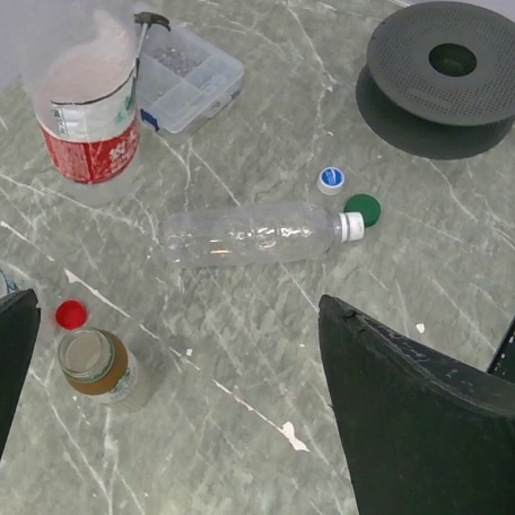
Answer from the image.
[request] Of the slim bottle at (x=286, y=232) or the red cap at (x=69, y=314), which would a left-moving sweep hit last?
[reply] The red cap.
[request] To bring the red cap at (x=69, y=314) toward the slim bottle at (x=286, y=232), should the gripper drag it leftward in the image?
[reply] No.
[request] If the photo is cropped starting at the lower edge, would the slim bottle at (x=286, y=232) be removed before the red cap at (x=69, y=314)?
[reply] No.
